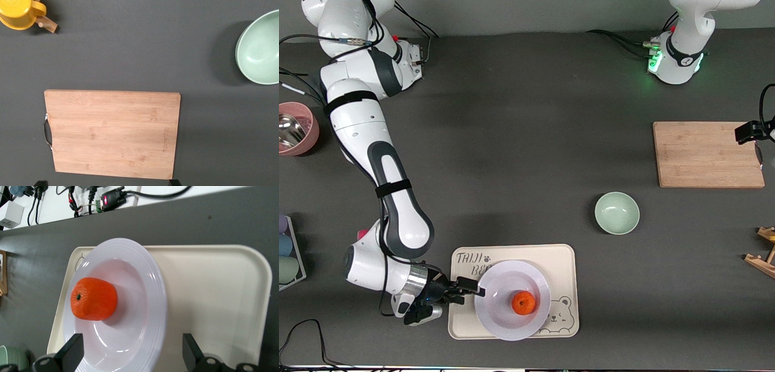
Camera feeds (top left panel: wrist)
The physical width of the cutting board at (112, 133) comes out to 12.8 inches.
